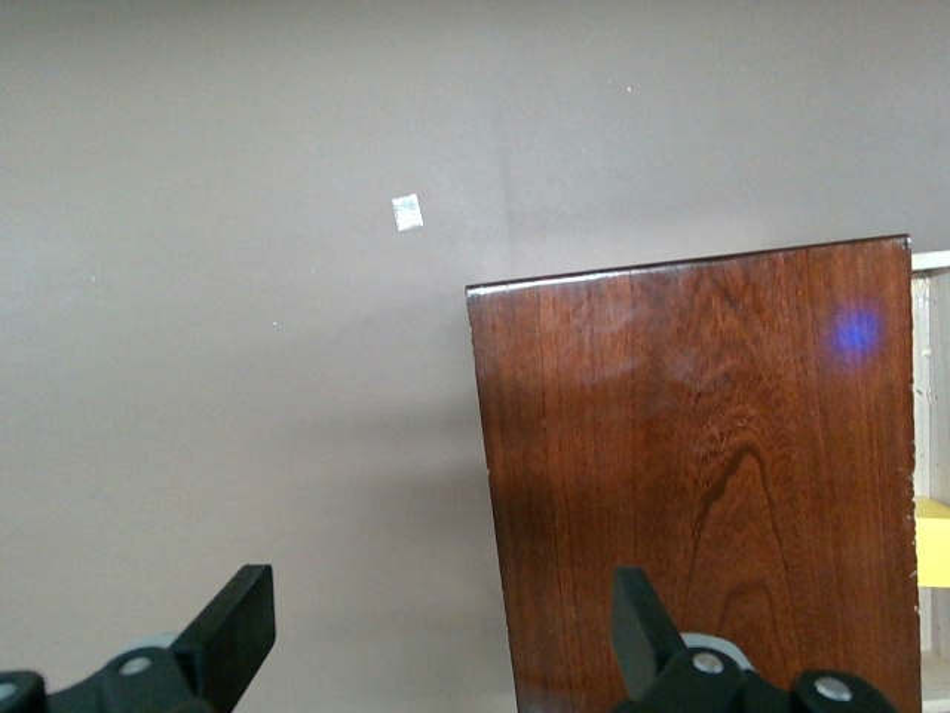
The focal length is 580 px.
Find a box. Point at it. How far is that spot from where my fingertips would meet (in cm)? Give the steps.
Where the fingertips would meet: pixel (443, 580), depth: about 16.4 cm
Box: pixel (698, 477), depth: about 34.6 cm
Forward = object depth - fingertip depth = 34.6 - 16.4 = 18.2 cm
Right of the fingertips: about 14.2 cm
Down from the fingertips: about 0.7 cm
Total distance = sqrt(forward^2 + right^2 + down^2) = sqrt(18.2^2 + 14.2^2 + 0.7^2) = 23.1 cm
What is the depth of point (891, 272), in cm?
32.6
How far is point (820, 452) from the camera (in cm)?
34.1
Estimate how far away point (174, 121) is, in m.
0.531
